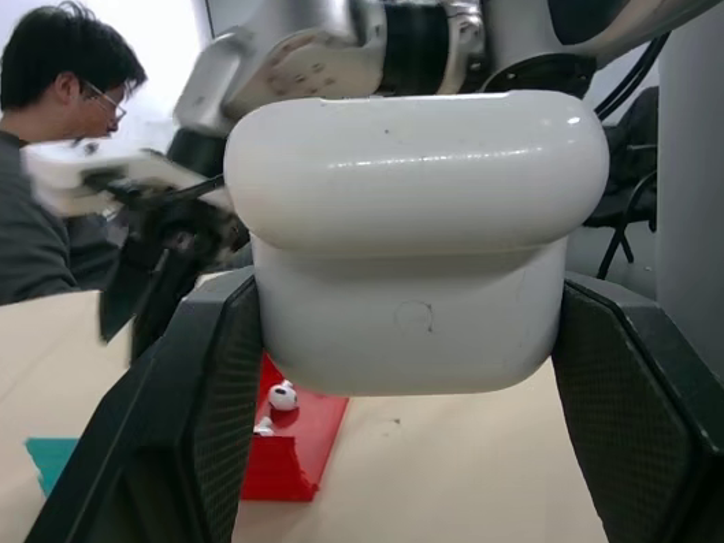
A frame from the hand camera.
Q: Give a pixel on the white case, and its distance along the optical axis in m.
A: x=412, y=249, 0.078 meters
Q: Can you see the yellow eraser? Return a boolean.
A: False
